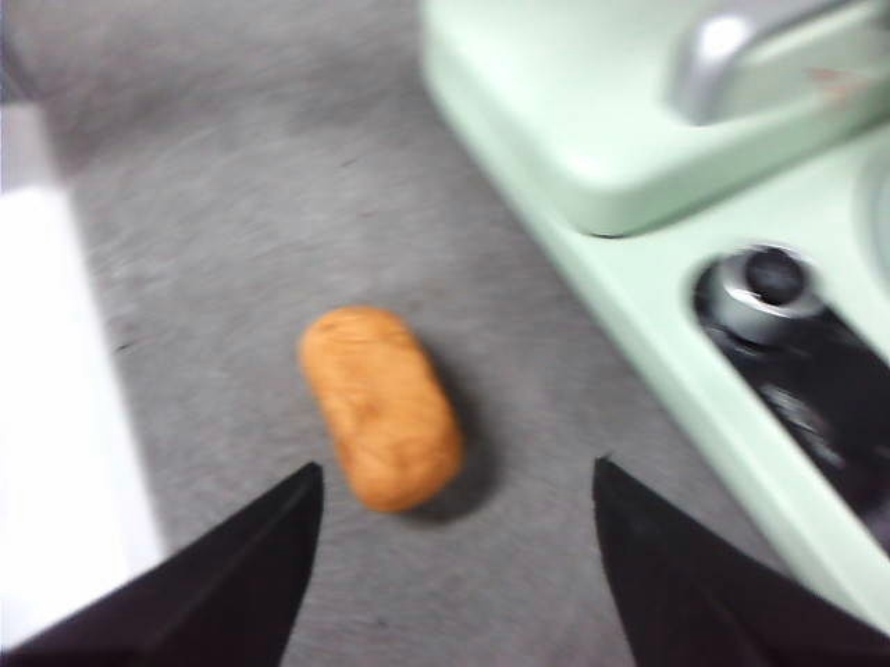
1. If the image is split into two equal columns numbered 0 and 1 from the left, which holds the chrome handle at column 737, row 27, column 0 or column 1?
column 1
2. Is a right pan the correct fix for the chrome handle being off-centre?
yes
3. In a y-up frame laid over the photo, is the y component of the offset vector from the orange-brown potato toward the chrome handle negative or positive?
positive
